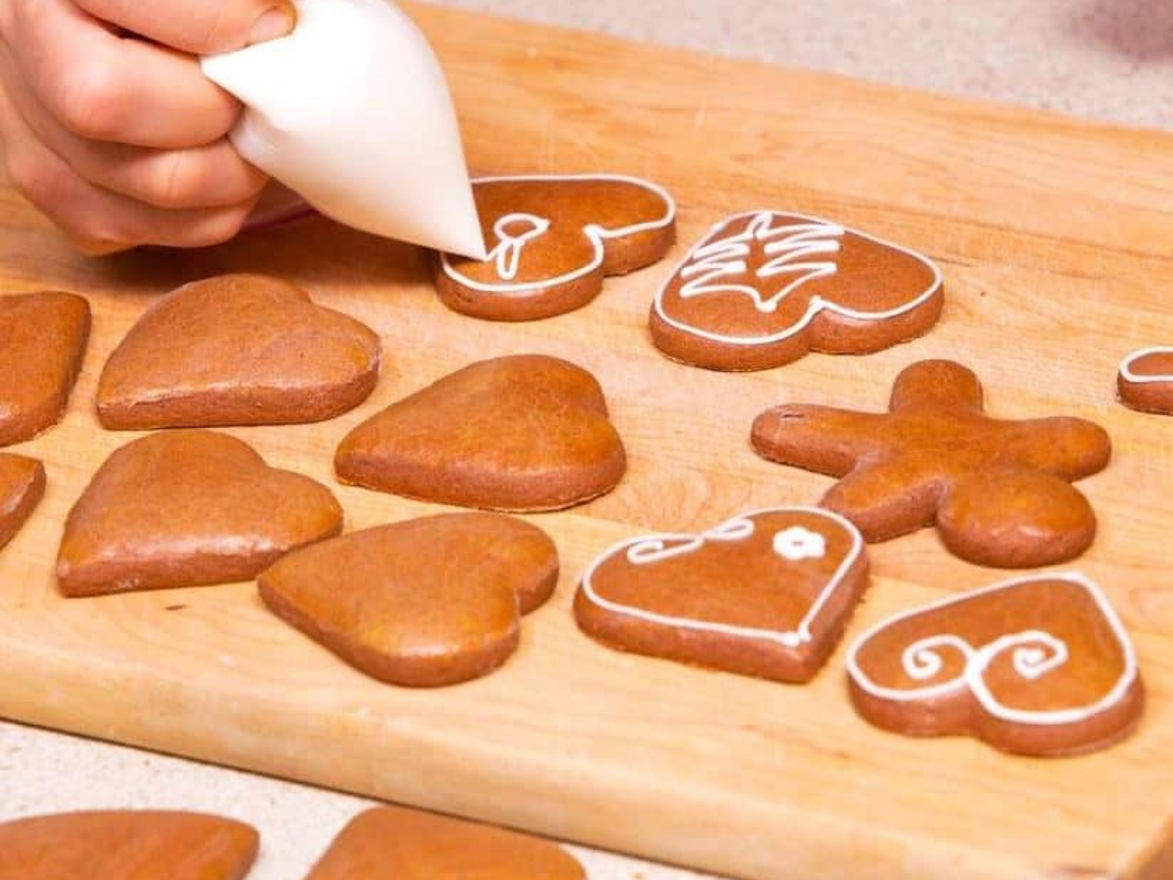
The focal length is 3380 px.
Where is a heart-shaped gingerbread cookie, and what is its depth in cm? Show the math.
Position in the image: (1004, 669)
Endpoints: (847, 669), (1138, 669)
Apparent size = 1138 - 847 = 291 px
True size: about 6.7 cm
Depth = focal length * true size / apparent size = 3380 * 6.7 / 291 = 77.8 cm
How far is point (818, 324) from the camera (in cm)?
92.4
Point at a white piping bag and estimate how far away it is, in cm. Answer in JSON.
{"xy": [335, 94], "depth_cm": 90.3}
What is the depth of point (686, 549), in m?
0.827
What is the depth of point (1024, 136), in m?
1.020
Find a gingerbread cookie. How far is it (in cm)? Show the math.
Position in the image: (948, 467)
Endpoints: (751, 427), (1091, 507)
Apparent size = sqrt((1091 - 751)^2 + (507 - 427)^2) = 349 px
True size: about 8.8 cm
Depth = focal length * true size / apparent size = 3380 * 8.8 / 349 = 85.2 cm
